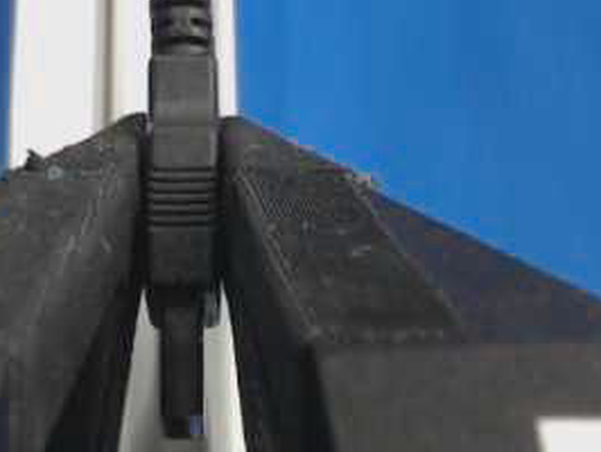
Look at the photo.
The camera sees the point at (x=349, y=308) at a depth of 3.3 inches.
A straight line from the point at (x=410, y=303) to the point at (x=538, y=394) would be 0.6 inches long.
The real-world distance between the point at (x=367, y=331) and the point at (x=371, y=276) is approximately 0.5 inches.
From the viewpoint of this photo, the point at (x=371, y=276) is 3.6 inches away.
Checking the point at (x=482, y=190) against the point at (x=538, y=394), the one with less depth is the point at (x=538, y=394).
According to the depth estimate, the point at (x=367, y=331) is 3.1 inches from the camera.
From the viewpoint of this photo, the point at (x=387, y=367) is 2.9 inches away.
